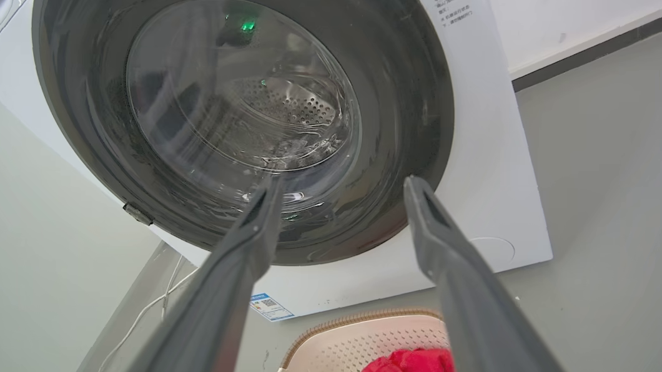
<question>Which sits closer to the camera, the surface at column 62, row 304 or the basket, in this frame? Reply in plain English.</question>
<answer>The basket is closer to the camera.</answer>
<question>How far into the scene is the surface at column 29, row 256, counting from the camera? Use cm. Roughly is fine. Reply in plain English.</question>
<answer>I'd say 99 cm.</answer>
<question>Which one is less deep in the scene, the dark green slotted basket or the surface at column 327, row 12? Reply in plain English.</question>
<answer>I don't see the dark green slotted basket anywhere in the frame.</answer>
